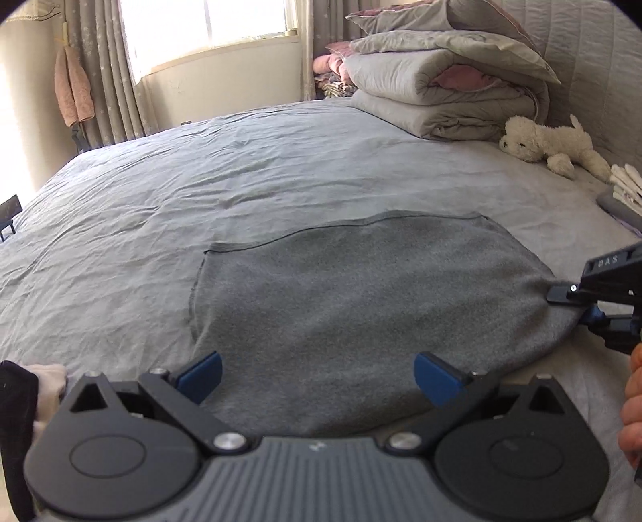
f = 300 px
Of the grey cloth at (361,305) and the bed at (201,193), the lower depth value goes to the grey cloth.
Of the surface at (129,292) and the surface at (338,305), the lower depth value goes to the surface at (338,305).
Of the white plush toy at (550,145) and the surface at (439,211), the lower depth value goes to the surface at (439,211).
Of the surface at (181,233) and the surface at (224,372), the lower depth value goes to the surface at (224,372).
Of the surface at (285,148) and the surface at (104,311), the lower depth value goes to the surface at (104,311).
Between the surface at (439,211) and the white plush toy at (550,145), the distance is 44.6 cm.
